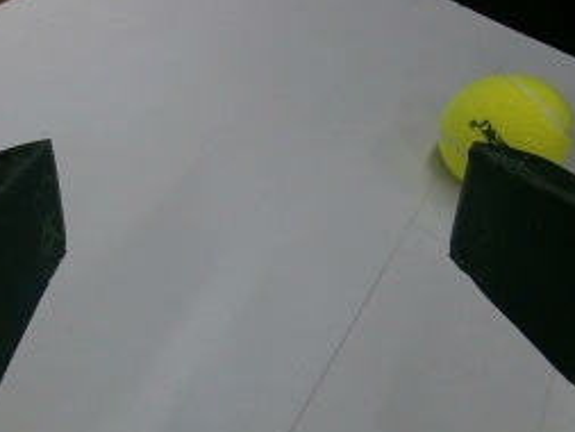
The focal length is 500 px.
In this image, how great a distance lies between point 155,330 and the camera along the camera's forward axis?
213mm

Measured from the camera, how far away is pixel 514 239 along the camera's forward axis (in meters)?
0.089

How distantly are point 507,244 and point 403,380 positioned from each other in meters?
0.158

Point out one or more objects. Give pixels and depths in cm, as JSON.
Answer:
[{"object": "ball", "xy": [507, 119], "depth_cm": 26.8}]

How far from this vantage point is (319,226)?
0.269 meters

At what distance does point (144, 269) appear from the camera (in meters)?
0.228

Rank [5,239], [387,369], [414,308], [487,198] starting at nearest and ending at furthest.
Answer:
[5,239] < [487,198] < [387,369] < [414,308]

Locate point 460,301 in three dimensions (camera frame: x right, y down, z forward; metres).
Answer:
(0.087, 0.044, 0.266)

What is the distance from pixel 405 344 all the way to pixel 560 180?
0.564 feet

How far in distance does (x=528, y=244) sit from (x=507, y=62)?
371mm

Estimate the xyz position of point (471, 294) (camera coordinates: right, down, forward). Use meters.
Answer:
(0.094, 0.041, 0.269)

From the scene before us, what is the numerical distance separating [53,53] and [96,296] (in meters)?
0.170

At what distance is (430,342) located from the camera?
9.73 inches

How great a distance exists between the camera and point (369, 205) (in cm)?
28.7

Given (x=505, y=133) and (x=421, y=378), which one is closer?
(x=421, y=378)

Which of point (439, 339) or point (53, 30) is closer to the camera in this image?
point (439, 339)

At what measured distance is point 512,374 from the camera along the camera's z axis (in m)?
0.249

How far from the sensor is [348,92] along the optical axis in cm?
34.1
